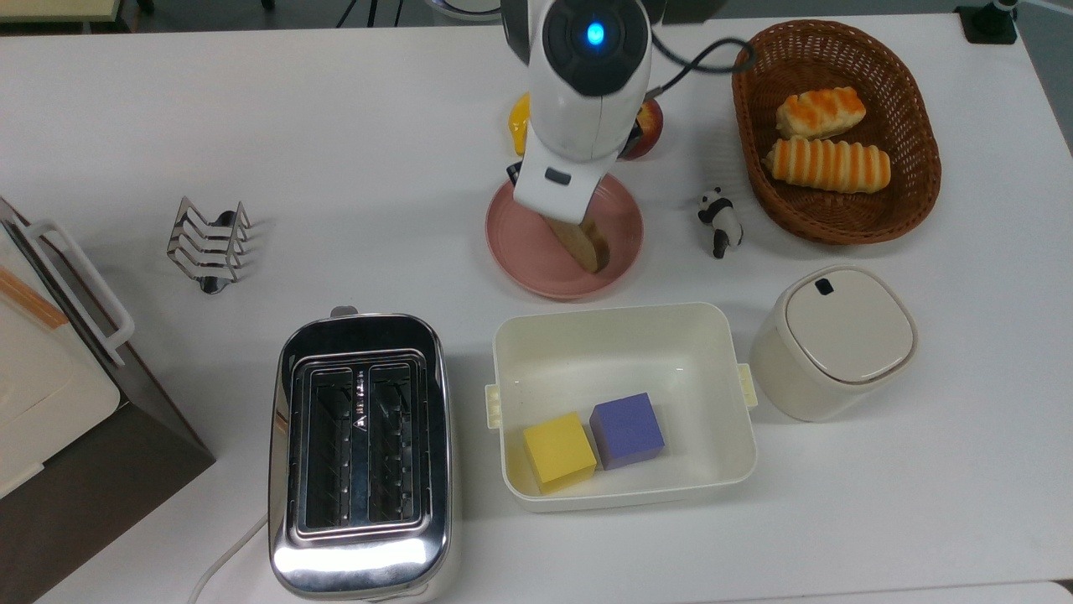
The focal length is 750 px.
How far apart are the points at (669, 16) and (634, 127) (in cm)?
18.3
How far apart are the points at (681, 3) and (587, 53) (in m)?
0.114
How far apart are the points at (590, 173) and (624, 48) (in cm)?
14.8
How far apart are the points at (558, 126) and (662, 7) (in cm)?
11.6
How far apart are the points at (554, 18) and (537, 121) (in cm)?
12.0
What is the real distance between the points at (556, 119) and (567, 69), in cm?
5.6
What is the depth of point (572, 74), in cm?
48.4
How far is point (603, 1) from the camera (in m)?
0.479
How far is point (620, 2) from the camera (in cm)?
48.0
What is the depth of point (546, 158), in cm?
61.8
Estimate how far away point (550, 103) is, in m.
0.517
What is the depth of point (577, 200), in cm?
62.3
